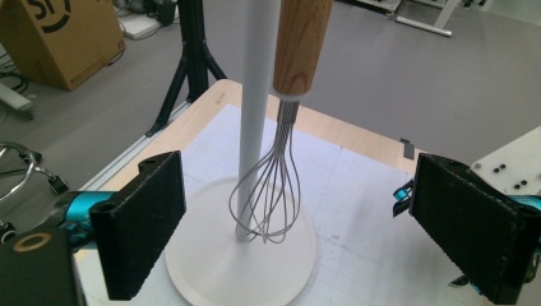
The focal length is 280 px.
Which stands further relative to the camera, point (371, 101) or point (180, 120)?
point (371, 101)

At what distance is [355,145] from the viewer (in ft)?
1.832

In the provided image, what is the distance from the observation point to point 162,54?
1.780 m

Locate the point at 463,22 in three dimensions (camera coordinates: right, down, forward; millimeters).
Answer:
(1832, -1242, 2605)

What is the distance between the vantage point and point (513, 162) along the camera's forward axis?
276mm

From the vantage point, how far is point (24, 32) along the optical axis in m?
1.254

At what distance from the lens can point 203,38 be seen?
125.8 centimetres

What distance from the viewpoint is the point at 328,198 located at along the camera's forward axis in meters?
0.455

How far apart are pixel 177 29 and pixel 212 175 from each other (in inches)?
74.35

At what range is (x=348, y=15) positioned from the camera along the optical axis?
2419mm

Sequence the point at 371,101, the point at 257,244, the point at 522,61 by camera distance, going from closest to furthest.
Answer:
the point at 257,244
the point at 371,101
the point at 522,61

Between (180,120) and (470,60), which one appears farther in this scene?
(470,60)

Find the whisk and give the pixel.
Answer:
(278,158)

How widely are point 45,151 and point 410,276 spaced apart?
145.1cm

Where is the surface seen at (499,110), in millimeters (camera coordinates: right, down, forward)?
(1426, -267, 1711)

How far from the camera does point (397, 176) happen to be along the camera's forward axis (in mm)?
500

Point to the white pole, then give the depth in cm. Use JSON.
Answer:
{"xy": [255, 96], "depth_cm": 19.1}

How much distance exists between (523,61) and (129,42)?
295.9 centimetres

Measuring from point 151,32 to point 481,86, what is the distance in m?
2.312
